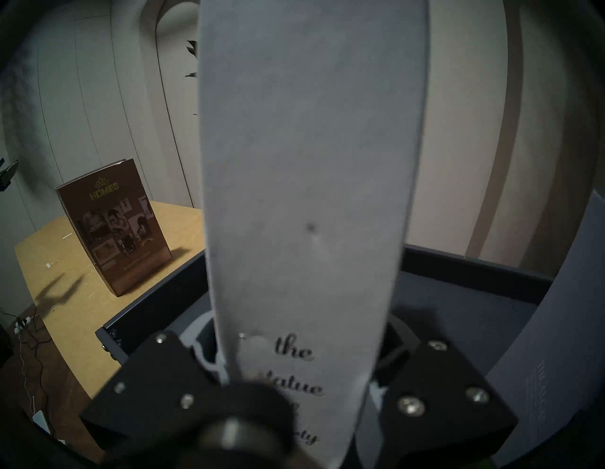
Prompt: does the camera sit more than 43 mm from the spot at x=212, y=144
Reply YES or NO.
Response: YES

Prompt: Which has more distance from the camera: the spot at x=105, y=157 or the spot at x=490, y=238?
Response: The spot at x=105, y=157, by depth.

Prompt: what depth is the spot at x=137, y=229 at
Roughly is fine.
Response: That's 504 mm.

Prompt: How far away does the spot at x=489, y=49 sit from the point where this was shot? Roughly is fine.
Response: It's 789 mm away.

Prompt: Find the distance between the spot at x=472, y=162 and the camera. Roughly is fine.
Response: Estimated at 1090 mm.

